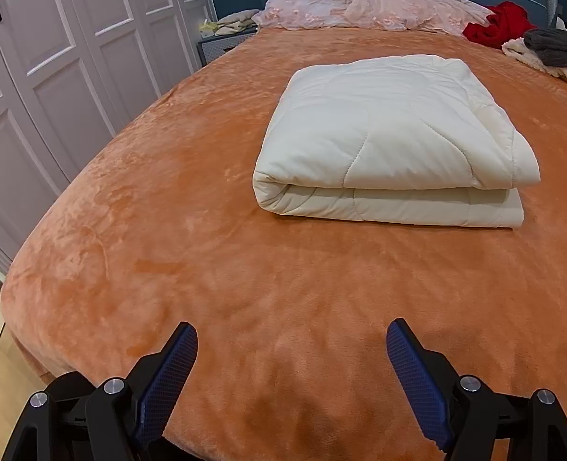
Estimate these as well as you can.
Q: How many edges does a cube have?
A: A cube has twelve edges.
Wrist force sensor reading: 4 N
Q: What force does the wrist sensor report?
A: 4 N
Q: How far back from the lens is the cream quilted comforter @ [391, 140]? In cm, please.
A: 20.9
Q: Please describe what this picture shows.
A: A robot gripper faces a bed with an orange cover, on which a white quilted item lies folded, with other fabrics at the far end and pale panelled doors to the left.
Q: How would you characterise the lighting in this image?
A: Bright and even
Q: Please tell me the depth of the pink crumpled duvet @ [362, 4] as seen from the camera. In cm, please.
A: 100.7
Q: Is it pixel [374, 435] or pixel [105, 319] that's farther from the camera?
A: pixel [105, 319]
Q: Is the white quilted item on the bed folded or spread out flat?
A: Folded
